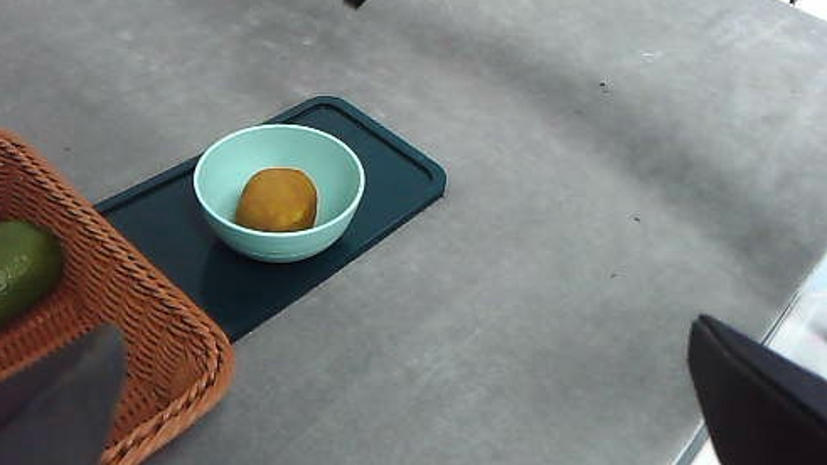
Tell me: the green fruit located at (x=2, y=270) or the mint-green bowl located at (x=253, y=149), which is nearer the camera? the green fruit
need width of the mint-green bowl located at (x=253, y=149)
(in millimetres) around 120 millimetres
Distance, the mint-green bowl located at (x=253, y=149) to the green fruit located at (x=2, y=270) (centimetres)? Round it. around 20 centimetres
